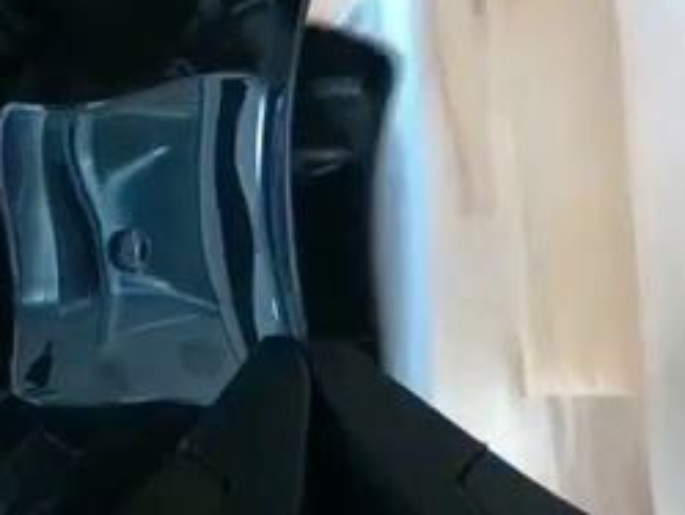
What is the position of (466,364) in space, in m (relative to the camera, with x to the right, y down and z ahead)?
(0.042, 0.038, 0.324)

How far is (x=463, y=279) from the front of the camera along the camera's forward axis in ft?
1.068

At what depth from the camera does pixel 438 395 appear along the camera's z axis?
0.328m

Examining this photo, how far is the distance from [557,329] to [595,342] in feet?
0.042

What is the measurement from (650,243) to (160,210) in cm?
20.8

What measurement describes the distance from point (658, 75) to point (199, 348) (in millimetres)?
223

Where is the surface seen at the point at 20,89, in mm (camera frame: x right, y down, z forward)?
(-52, -27, 137)

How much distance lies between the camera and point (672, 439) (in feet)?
0.960

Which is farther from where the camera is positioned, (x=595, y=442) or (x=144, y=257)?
(x=595, y=442)

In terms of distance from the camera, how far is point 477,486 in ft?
0.231

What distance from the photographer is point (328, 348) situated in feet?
0.335

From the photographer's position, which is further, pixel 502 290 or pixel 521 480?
pixel 502 290

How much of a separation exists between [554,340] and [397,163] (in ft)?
0.622

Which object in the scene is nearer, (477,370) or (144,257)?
(144,257)

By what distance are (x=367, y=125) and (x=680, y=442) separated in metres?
0.203

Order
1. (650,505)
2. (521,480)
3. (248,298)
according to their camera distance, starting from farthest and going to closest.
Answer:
1. (650,505)
2. (248,298)
3. (521,480)

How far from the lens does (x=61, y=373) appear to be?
132mm

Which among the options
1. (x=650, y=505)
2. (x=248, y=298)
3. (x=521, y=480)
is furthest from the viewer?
(x=650, y=505)

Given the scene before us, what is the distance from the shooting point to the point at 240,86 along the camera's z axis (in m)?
0.130

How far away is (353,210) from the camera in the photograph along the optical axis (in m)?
0.131

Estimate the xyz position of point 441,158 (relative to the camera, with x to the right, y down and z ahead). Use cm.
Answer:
(3.5, -3.6, 33.2)

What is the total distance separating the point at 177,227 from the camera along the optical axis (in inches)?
5.13

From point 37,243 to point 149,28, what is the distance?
0.123 ft
